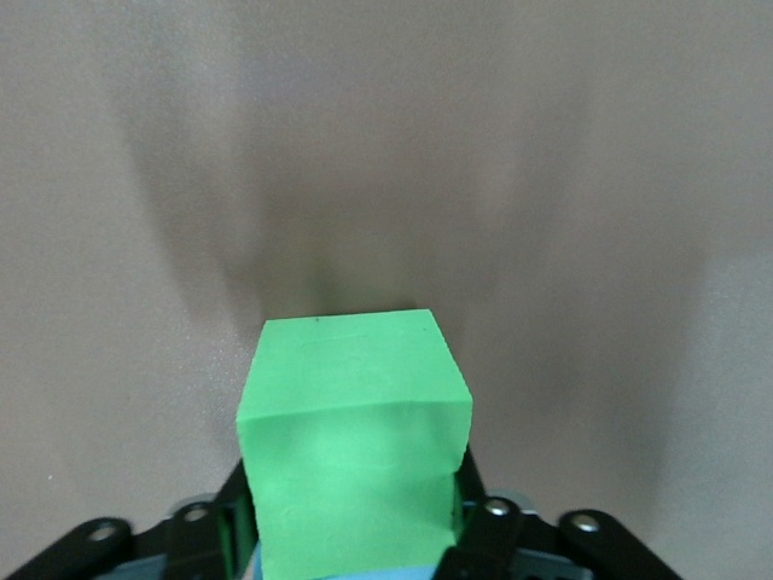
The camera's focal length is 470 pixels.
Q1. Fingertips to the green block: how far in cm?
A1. about 5.3 cm

